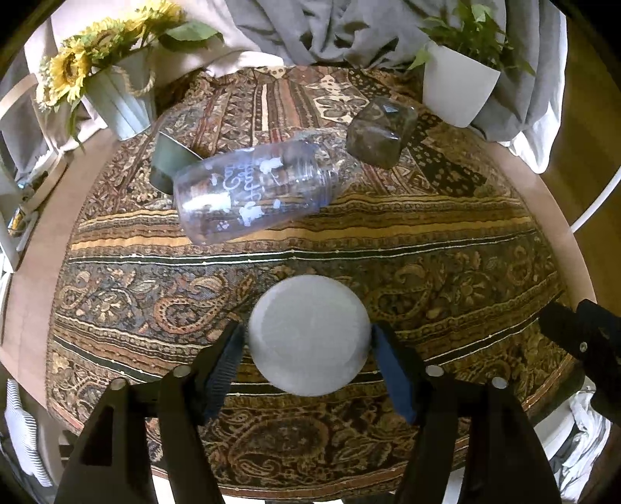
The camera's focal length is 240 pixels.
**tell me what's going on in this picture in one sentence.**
a black gripper is around a round pale grey object over a table with a patterned cloth, with a clear bottle, a dark glass, a dark green container and two potted plants behind it.

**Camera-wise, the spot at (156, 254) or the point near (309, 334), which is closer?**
The point near (309, 334)

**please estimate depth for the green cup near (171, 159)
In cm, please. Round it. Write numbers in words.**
Twenty centimetres

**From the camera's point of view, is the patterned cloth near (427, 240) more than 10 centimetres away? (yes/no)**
Yes

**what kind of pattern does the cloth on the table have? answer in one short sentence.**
it has ornate paisley and floral bands with stripes between them.

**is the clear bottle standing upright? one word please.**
no

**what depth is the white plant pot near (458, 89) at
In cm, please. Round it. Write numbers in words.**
Twenty-seven centimetres

